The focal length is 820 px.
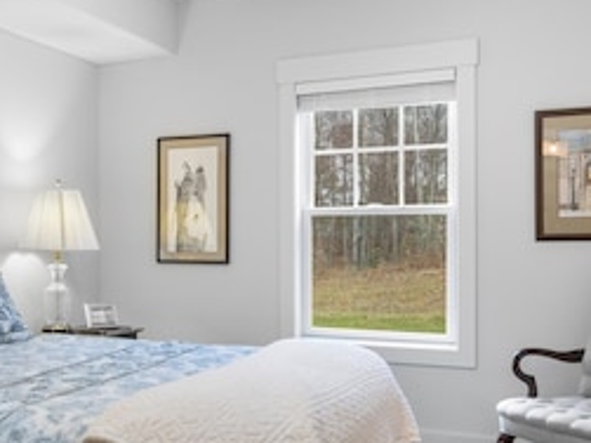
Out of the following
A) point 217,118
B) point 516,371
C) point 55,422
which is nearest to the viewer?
point 55,422

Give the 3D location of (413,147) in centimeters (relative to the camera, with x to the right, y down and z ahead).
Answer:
(65, -43, 504)

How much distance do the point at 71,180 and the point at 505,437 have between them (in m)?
2.91

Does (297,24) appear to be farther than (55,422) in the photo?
Yes

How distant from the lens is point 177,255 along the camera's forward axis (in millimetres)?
5315

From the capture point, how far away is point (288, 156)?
5122mm

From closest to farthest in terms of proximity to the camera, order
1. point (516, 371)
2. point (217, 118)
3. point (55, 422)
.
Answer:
point (55, 422) < point (516, 371) < point (217, 118)

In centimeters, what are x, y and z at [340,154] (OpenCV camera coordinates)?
(25, -41, 517)

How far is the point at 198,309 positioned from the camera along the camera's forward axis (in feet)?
17.3

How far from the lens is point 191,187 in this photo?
17.4 feet

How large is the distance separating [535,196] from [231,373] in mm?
2663

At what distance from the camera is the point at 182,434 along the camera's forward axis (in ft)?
6.41

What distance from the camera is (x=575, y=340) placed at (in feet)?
15.2

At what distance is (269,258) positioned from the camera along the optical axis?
203 inches

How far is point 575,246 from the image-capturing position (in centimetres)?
466

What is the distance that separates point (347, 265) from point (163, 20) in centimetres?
190

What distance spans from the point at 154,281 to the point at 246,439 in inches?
136

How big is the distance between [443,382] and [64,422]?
311cm

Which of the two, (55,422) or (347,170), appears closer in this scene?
(55,422)

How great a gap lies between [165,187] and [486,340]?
2.13 metres

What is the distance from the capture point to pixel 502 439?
13.6 feet

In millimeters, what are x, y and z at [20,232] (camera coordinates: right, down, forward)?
(-1600, 60, 4575)
